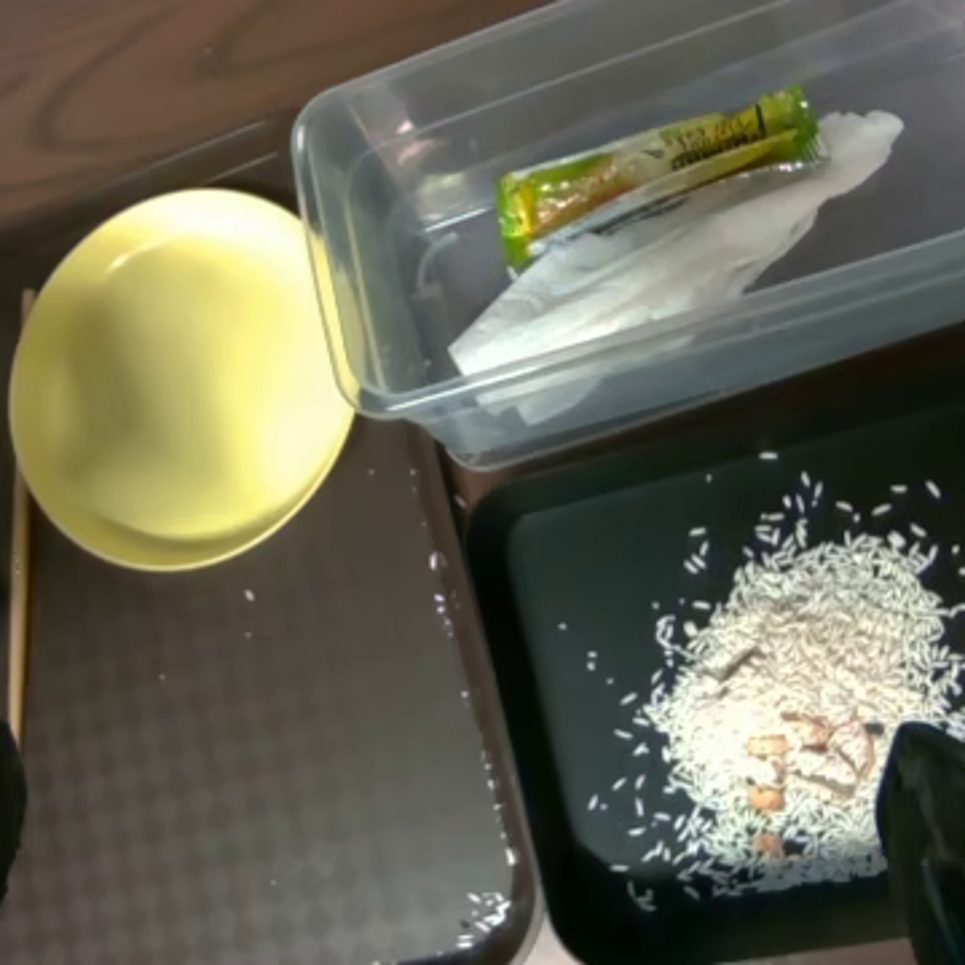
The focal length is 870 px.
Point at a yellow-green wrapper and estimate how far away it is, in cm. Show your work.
Position in the image: (671, 159)
Opposite edges: (503, 225), (809, 111)
Size in pixels = sqrt((809 - 503)**2 + (225 - 111)**2) = 327 px
True size ~ 13.1 cm
Depth = focal length * true size / size in pixels = 870 * 13.1 / 327 = 34.9 cm
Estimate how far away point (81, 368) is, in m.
0.448
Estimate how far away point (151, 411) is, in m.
0.434
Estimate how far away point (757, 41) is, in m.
0.375
